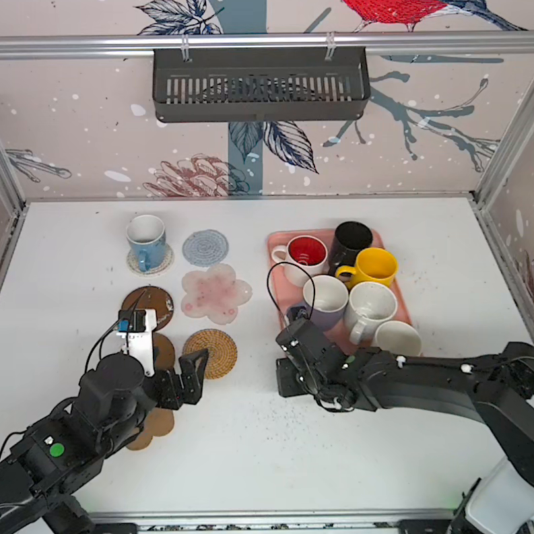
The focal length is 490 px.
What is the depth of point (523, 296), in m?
1.10
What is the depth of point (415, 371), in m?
0.61
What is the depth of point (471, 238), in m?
1.15
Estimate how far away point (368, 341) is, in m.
0.91
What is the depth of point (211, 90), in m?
1.08
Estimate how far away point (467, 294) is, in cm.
106.1
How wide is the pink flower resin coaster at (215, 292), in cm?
14.8
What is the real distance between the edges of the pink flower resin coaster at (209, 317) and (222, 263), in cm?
13.2
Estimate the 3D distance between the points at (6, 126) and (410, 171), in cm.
97.3
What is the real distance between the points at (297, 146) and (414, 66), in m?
0.31
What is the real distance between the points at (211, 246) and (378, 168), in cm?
46.9
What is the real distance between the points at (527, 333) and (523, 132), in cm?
44.8
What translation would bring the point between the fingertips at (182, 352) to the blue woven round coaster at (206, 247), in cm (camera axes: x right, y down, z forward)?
2.3, -16.0, 35.7
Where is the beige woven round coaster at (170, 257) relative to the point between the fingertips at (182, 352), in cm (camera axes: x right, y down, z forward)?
-5.9, -13.7, 34.9
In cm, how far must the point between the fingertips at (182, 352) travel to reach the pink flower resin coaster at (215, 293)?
29.4
